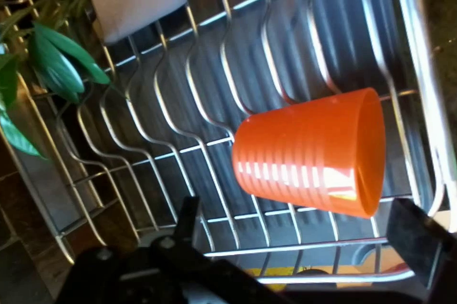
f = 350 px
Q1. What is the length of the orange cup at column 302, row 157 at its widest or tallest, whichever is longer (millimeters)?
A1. Approximately 95 millimeters

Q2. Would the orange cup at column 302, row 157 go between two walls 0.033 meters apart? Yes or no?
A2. No

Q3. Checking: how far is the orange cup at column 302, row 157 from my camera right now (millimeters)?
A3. Approximately 197 millimeters

